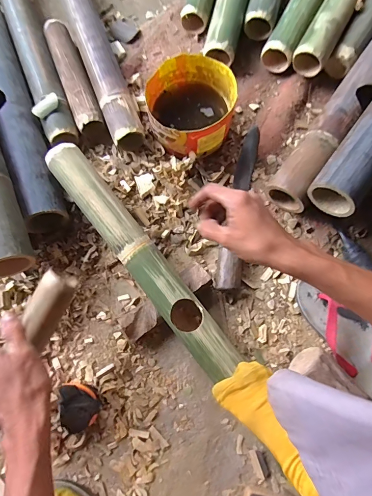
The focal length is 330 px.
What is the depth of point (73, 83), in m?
0.601
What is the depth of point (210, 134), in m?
0.552
